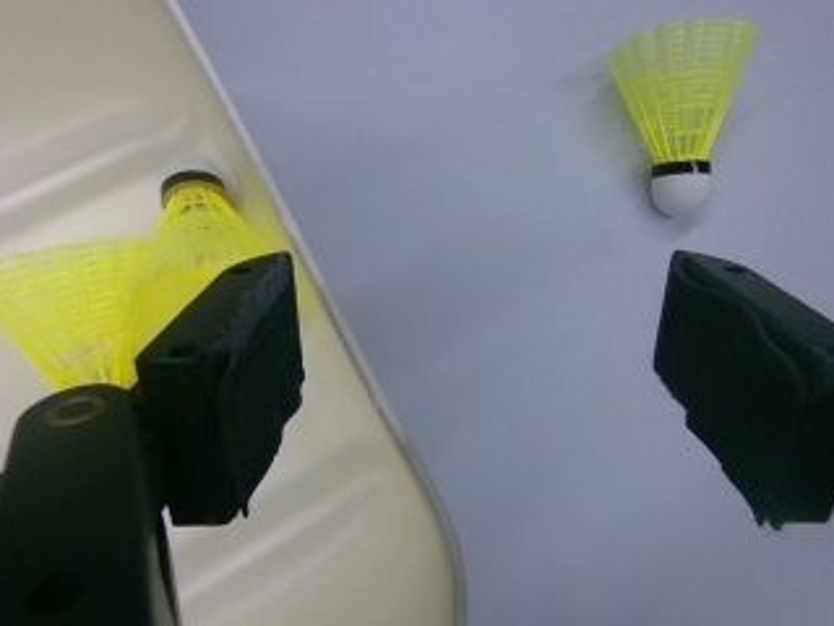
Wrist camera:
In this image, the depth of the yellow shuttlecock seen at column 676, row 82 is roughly 24.6 cm.
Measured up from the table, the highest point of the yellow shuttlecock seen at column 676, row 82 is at 5.6 cm.
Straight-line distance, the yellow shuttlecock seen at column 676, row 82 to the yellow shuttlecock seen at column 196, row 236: 21.2 cm.
